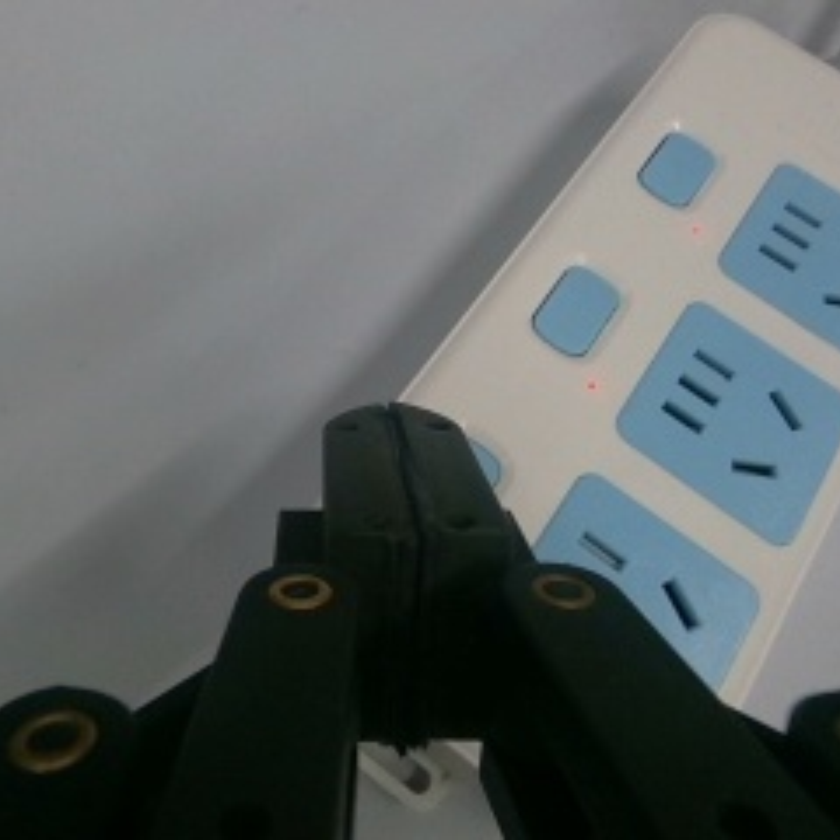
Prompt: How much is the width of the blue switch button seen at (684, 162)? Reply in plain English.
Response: Around 1.1 cm across.

